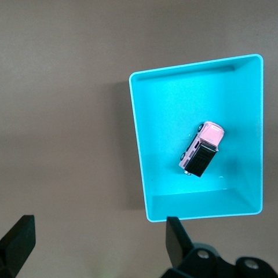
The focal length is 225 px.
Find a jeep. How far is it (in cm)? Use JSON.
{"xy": [201, 148], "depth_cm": 48.9}
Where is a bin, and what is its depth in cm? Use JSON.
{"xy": [162, 133], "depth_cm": 54.6}
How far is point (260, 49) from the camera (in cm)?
48.4
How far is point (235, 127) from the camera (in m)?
0.52
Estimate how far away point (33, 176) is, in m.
0.60
